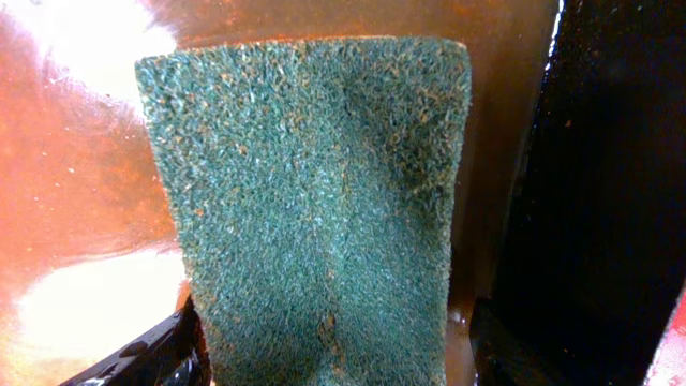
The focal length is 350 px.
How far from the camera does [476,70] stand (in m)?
0.080

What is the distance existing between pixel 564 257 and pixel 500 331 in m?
0.022

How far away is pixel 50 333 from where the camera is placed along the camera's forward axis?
9.2cm

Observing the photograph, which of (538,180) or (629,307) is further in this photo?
(538,180)

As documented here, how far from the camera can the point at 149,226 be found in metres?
0.086

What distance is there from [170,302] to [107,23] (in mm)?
68

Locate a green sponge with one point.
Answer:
(312, 204)

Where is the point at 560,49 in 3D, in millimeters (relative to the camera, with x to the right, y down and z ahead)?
(49, -33, 78)

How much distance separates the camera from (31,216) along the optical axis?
0.082 meters

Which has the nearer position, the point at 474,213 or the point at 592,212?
the point at 592,212

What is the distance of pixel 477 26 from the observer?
78mm

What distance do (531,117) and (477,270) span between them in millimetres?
43

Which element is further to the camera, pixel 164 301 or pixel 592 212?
pixel 164 301

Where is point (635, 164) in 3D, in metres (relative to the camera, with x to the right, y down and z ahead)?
(0.053, -0.005, 0.063)

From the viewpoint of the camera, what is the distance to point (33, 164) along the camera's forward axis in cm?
7.9

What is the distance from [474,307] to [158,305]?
0.086 metres

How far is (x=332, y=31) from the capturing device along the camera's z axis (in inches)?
2.99

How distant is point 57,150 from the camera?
0.257 feet
